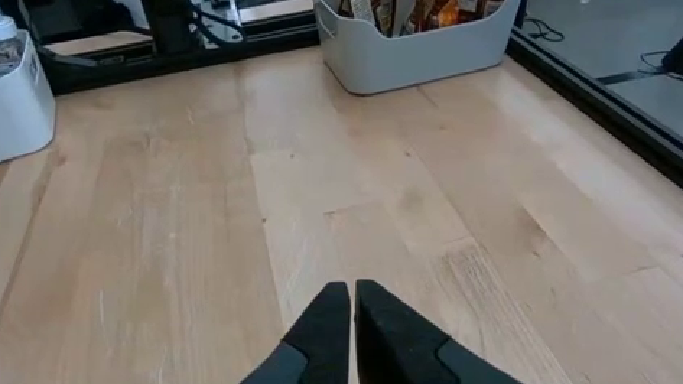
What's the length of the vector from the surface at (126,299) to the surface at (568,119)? Best guess: 39.6 cm.
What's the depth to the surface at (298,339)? 7.2 cm or so.
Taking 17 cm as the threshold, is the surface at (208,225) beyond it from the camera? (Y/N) Y
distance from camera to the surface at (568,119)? The depth is 43.5 cm.
